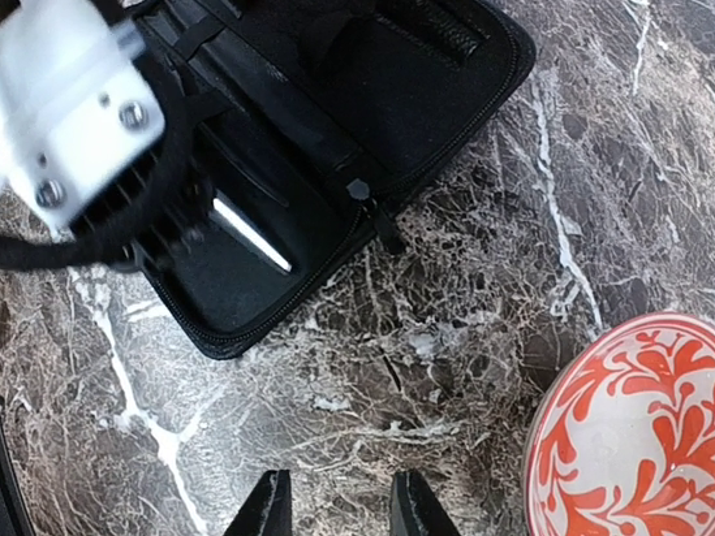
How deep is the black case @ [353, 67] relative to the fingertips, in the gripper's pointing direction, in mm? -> 162 millimeters.
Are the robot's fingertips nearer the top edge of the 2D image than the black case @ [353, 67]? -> No.
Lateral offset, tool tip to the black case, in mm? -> Right: 6 millimeters.
